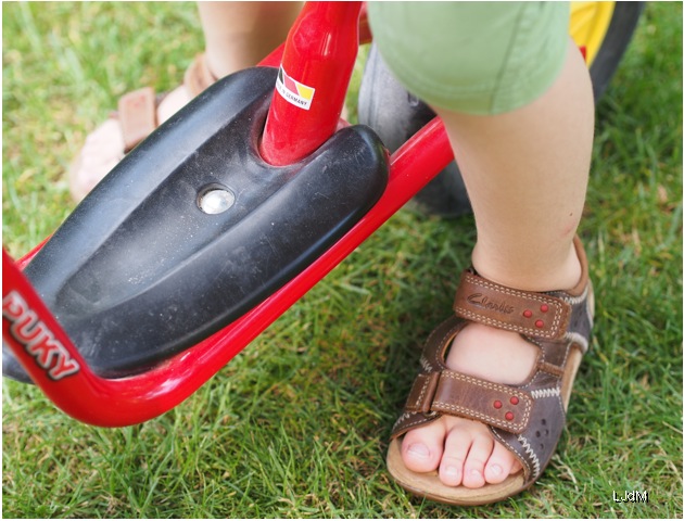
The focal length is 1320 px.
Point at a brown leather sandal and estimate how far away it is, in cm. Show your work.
Position in the image: (496, 401)
Opposite edges: (429, 498), (583, 249)
Apparent size = sqrt((583 - 429)**2 + (498 - 249)**2) = 293 px
Actual size ~ 13.9 cm
Distance from the camera = focal length * actual size / apparent size = 1320 * 13.9 / 293 = 62.6 cm
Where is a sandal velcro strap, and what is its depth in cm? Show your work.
Position in the image: (470, 399)
Opposite edges: (412, 389), (530, 410)
Apparent size = sqrt((530 - 412)**2 + (410 - 389)**2) = 120 px
Actual size ~ 5.6 cm
Distance from the camera = focal length * actual size / apparent size = 1320 * 5.6 / 120 = 61.6 cm
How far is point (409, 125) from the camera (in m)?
0.676
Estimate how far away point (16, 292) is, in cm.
49.0
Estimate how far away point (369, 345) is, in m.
0.682
